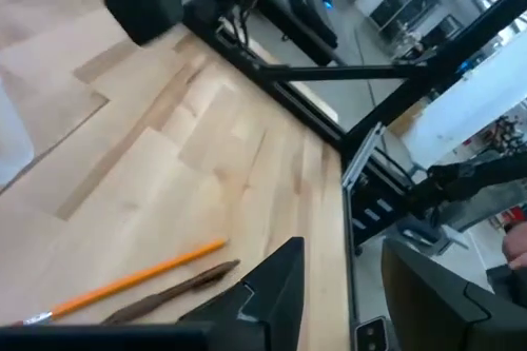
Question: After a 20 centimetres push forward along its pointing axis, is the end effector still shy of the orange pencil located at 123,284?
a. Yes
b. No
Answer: b. No

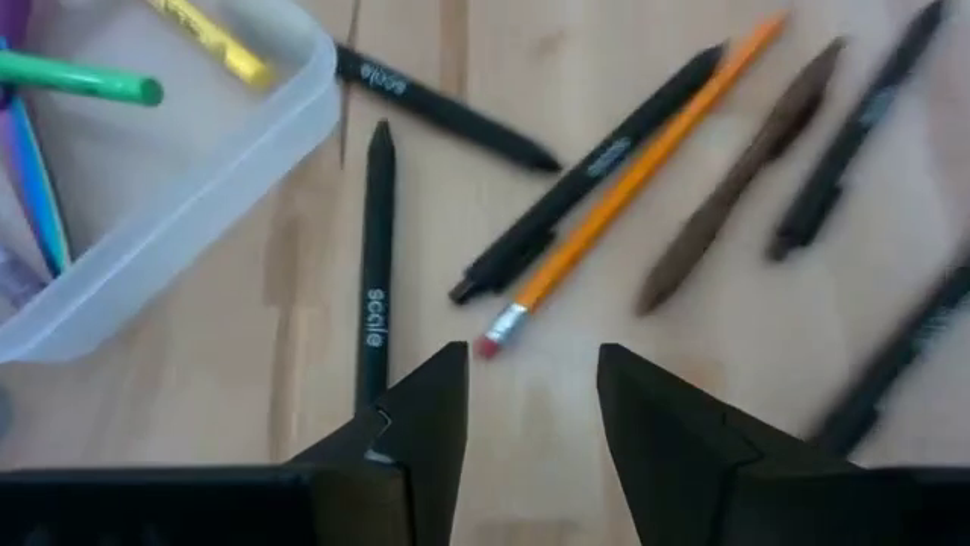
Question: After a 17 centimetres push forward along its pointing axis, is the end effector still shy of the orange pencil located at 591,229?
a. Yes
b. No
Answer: b. No

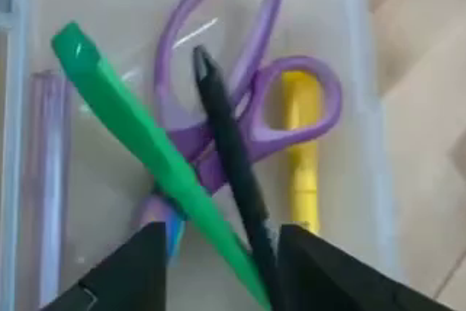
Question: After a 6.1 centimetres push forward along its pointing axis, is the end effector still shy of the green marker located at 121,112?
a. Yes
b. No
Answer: b. No

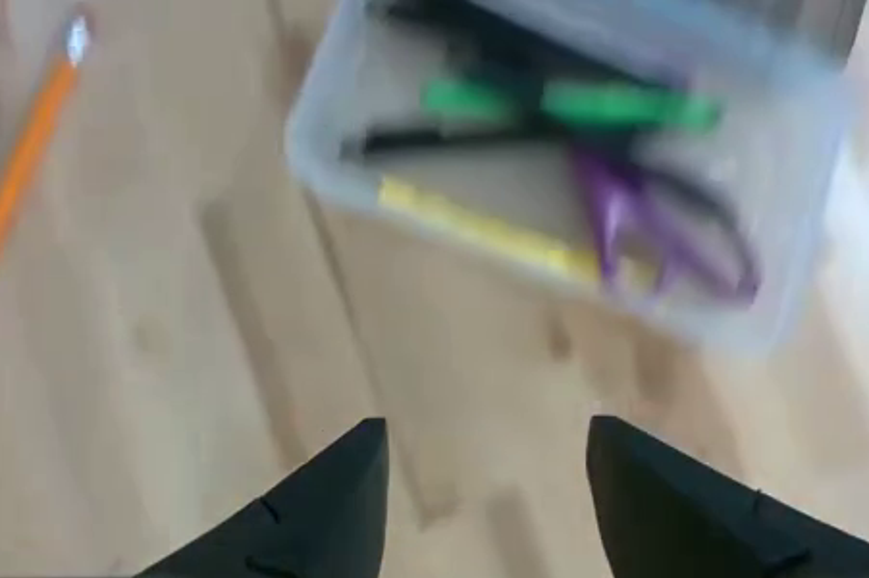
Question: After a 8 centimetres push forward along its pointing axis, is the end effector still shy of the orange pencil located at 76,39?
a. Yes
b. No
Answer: a. Yes

